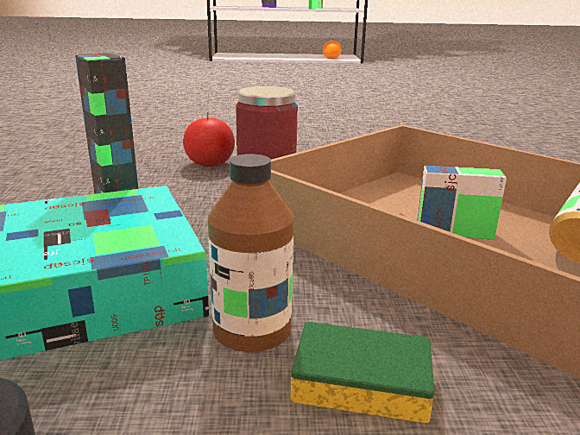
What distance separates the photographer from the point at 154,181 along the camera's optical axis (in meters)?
0.760

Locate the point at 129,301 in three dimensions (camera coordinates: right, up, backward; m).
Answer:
(-0.128, -0.067, -0.415)

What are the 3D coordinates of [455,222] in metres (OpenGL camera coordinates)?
(0.187, -0.005, -0.592)

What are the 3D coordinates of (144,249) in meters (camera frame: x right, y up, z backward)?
(-0.118, -0.026, -0.425)

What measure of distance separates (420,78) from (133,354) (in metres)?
1.521

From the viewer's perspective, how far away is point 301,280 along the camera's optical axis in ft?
1.669

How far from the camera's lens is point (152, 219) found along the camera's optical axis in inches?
18.93

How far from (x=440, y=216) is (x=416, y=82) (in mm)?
1153

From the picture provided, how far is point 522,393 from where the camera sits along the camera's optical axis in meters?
0.372

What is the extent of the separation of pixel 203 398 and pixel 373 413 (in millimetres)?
116

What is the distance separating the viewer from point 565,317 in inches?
15.07

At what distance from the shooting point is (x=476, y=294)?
43.1 centimetres

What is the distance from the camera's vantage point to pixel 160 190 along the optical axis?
1.807 ft

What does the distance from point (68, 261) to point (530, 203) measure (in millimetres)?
557

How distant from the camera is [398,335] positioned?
1.266ft

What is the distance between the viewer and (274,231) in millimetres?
372
